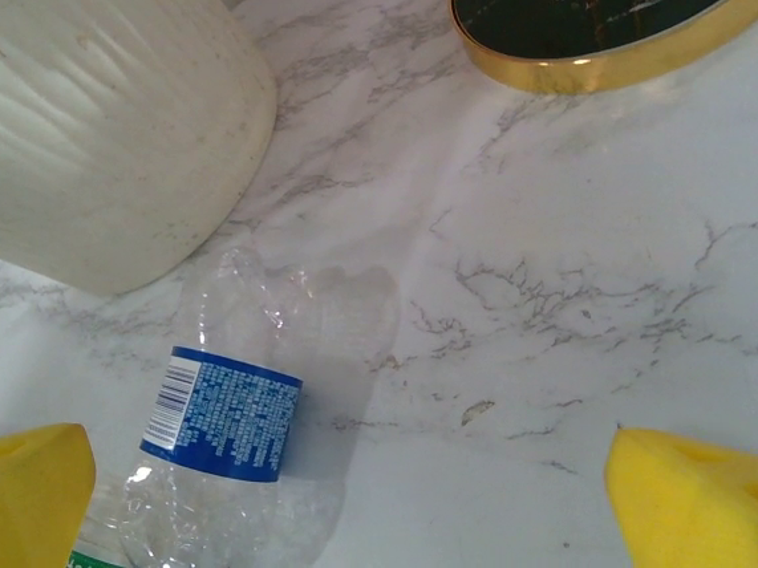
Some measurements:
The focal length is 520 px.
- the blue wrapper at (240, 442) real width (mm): 53
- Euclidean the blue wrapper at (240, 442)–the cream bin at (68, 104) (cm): 16.6
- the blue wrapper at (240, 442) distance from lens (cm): 19.6
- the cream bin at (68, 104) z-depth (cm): 23.2
